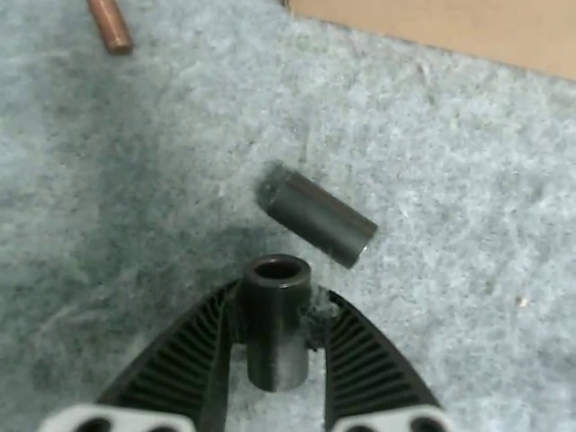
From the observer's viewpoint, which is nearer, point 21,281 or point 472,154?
point 21,281

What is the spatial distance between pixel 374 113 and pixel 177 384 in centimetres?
11.3

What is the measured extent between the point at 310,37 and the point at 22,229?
0.123 metres

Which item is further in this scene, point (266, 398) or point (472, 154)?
point (472, 154)

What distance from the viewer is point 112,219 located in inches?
5.30

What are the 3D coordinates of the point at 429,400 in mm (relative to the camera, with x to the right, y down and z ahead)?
(26, 36, 80)

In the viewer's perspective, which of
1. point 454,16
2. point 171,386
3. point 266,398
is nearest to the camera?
point 171,386

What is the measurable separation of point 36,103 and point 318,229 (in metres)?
0.109

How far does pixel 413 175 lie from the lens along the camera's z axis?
0.147 m

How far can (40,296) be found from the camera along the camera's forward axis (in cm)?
12.7

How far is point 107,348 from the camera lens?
12.4 centimetres

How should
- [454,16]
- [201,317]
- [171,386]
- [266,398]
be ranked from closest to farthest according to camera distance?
1. [171,386]
2. [201,317]
3. [266,398]
4. [454,16]

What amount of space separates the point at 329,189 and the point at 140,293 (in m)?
0.071

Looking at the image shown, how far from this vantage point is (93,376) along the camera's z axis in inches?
4.80

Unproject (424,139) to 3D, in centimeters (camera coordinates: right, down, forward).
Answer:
(4.7, -2.9, 15.1)

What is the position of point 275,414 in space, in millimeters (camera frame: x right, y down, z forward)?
(-7, 60, 123)

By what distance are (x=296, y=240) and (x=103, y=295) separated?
6.3cm

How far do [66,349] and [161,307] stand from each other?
0.030 metres

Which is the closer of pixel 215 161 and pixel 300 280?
pixel 300 280

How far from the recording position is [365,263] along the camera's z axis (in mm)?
137

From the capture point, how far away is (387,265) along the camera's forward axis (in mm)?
138

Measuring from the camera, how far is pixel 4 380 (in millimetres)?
120

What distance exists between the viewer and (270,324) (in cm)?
10.4
